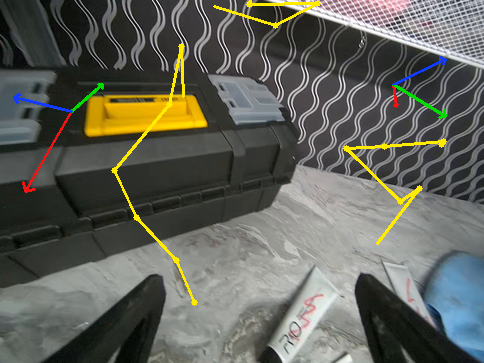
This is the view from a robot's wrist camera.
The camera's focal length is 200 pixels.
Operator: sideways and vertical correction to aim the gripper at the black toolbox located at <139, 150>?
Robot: 12.6 cm left / 1.5 cm up
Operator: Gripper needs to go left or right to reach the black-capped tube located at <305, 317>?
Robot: Right
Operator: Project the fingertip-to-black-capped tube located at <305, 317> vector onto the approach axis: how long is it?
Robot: 10.9 cm
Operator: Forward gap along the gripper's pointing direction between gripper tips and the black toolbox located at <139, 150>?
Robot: 13.3 cm
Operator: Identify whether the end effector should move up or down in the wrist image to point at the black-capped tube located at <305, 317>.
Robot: Down
